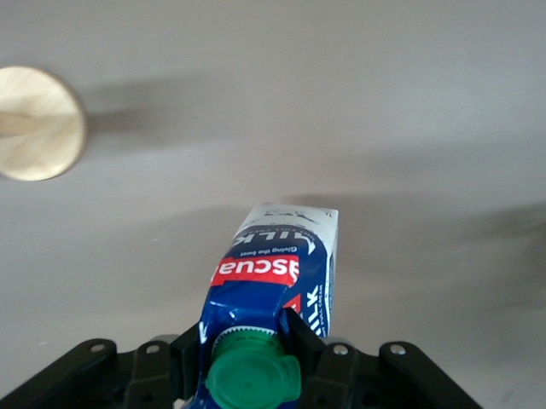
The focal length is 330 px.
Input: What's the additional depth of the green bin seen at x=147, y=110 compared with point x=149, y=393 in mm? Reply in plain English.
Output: I can't spot any green bin.
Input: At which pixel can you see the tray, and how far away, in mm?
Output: I'd need a view that shows the tray, and this one doesn't.
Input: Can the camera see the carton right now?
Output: Yep.
